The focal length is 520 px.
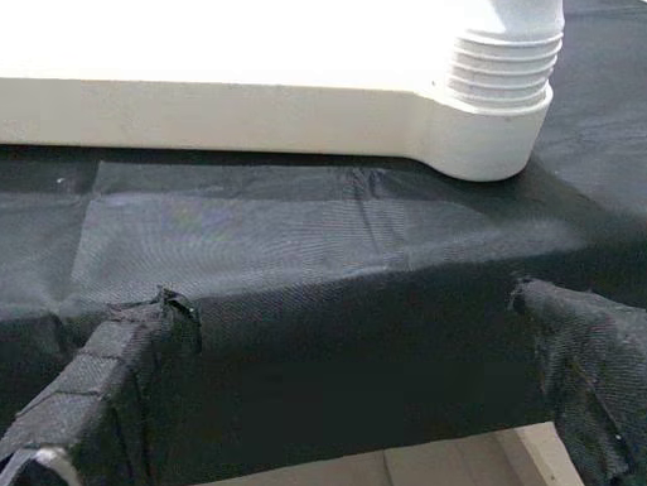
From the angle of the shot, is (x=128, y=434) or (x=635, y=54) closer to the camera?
(x=128, y=434)

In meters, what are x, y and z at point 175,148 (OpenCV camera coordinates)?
(-0.074, -0.047, 0.258)

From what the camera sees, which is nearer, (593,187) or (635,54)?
(593,187)

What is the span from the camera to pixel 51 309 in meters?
0.186

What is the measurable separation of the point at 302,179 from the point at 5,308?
137 mm

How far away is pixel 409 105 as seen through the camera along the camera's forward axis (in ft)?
0.798

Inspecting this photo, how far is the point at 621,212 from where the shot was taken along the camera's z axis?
236 mm

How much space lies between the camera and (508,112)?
225mm

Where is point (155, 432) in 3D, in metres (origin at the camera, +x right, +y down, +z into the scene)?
(-0.027, 0.030, 0.080)

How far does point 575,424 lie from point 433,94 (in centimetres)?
18.8

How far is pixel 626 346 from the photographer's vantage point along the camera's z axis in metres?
0.075

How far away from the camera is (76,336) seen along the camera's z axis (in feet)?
0.616

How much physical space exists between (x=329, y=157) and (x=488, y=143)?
0.260ft

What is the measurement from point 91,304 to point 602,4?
0.556 metres

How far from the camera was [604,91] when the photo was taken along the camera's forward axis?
0.348m

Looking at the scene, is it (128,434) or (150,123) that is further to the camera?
(150,123)

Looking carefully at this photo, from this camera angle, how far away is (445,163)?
0.246 meters
